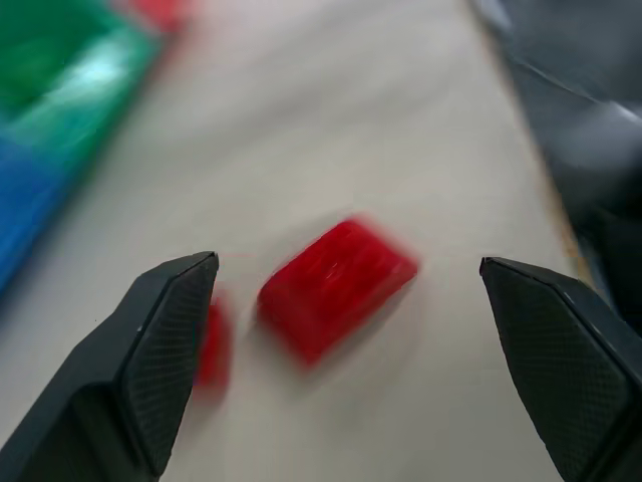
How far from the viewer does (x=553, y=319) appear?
0.071m

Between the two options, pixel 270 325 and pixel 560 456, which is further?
pixel 270 325

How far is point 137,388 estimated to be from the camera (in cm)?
6.0

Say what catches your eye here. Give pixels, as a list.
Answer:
- smaller red block (213, 346)

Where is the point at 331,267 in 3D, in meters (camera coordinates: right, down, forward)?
(0.004, 0.009, 0.146)

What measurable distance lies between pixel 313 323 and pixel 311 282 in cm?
1.6

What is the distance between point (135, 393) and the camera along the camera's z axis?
0.194 feet

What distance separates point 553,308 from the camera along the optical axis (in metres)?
0.072

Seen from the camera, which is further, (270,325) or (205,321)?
(270,325)

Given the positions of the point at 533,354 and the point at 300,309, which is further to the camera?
the point at 300,309

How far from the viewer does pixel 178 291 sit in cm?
7.5

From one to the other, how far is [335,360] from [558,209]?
0.117 meters

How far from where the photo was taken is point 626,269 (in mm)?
149

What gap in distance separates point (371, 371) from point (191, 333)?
0.239ft

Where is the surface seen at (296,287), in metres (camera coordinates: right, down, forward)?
(-0.009, 0.017, 0.144)

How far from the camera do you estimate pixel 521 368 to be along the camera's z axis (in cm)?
8.1

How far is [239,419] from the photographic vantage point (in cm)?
12.9
